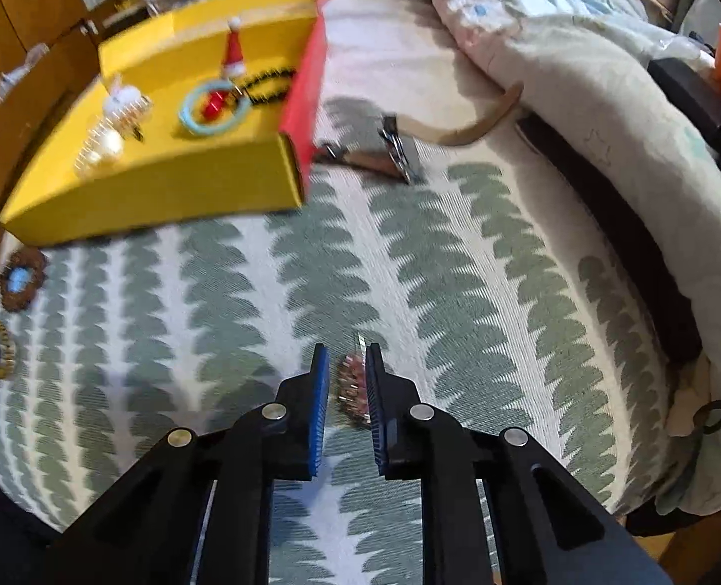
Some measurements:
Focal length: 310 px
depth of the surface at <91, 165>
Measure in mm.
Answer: Around 198 millimetres.
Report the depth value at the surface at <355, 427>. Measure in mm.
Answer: Around 150 millimetres.
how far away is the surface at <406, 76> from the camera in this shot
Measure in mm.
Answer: Around 252 millimetres.
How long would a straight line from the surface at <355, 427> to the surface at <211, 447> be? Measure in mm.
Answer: Around 95 millimetres.
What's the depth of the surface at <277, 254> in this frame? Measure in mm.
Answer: Around 176 millimetres.
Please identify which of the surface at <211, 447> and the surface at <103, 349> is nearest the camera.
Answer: The surface at <211, 447>.
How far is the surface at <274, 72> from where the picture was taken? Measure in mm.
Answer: Around 241 millimetres.
